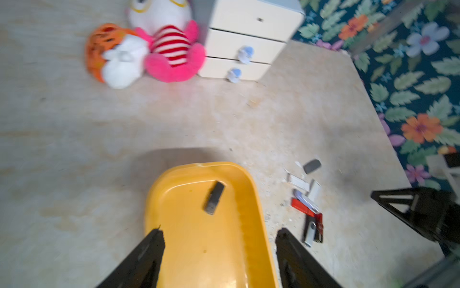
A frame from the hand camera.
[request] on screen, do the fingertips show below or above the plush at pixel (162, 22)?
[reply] Below.
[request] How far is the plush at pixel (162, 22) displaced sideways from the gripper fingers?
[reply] Left 11.5 centimetres.
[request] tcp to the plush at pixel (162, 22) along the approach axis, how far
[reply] 30.3 centimetres.
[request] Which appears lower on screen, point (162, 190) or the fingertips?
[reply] The fingertips.
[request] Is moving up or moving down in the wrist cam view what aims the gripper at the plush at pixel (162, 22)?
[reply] Up.
